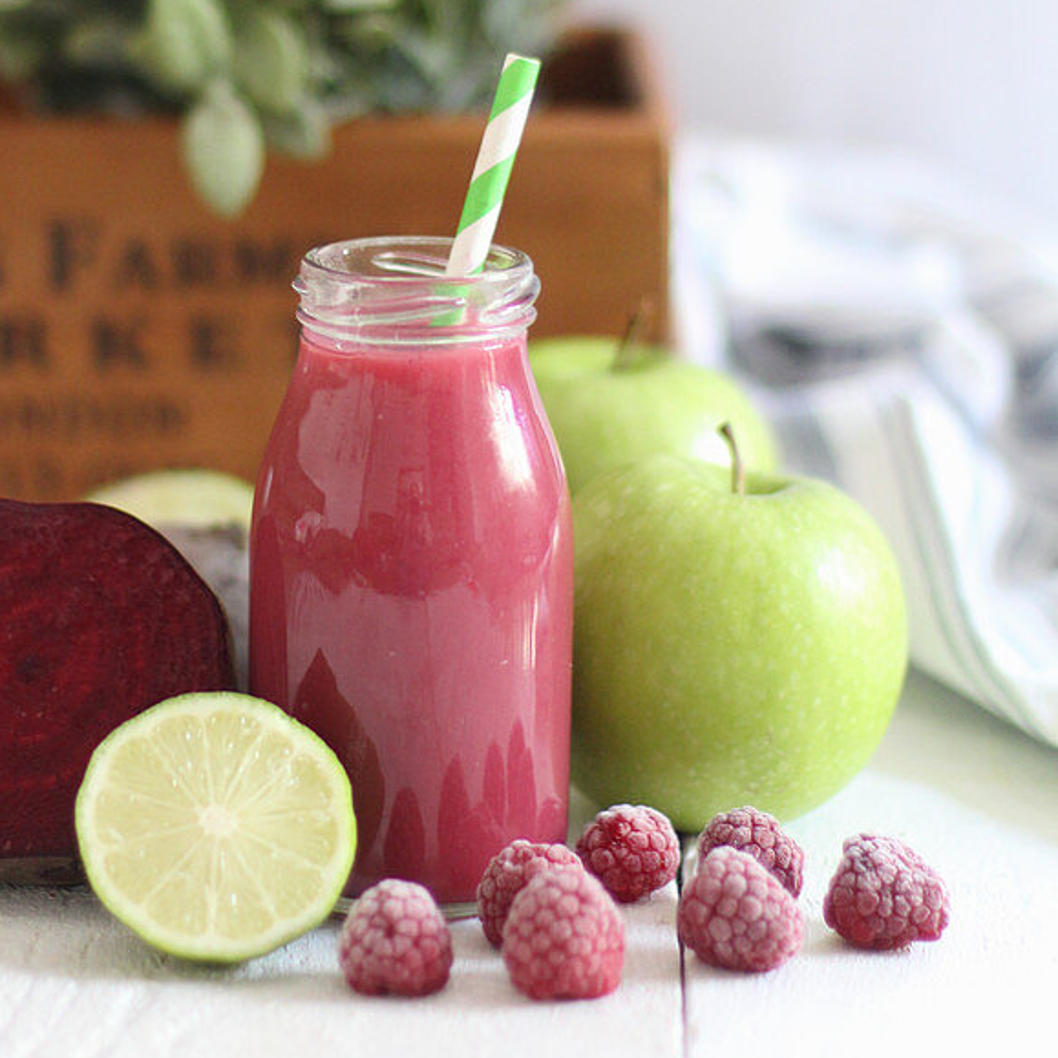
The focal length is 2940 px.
Camera-to-glass bottle range?
A) 21.9 inches
B) 13.5 inches
A
Camera-to-halved beetroot near (4, 669) range?
A) 22.9 inches
B) 10.7 inches
A
Camera-to-paper straw near (494, 165) range?
A) 22.3 inches
B) 12.2 inches
C) 40.9 inches
A
Camera-to-green apple near (726, 640) range?
A) 96.4 inches
B) 11.3 inches
C) 47.1 inches
D) 23.1 inches
D
Camera-to-frozen raspberry near (563, 936) range?
A) 33.3 inches
B) 52.8 inches
C) 21.0 inches
D) 13.2 inches
C
Camera-to-spot at (607, 740) range?
A) 23.7 inches
B) 14.4 inches
C) 39.0 inches
D) 64.1 inches
A
How far is the lime half near (216, 826) from where the picture was taken?
A) 15.4 inches
B) 11.0 inches
C) 21.6 inches
C
I want to know how far the spot at (77, 614) is from the camera.
A) 109.0 inches
B) 50.1 inches
C) 237.1 inches
D) 23.0 inches
D
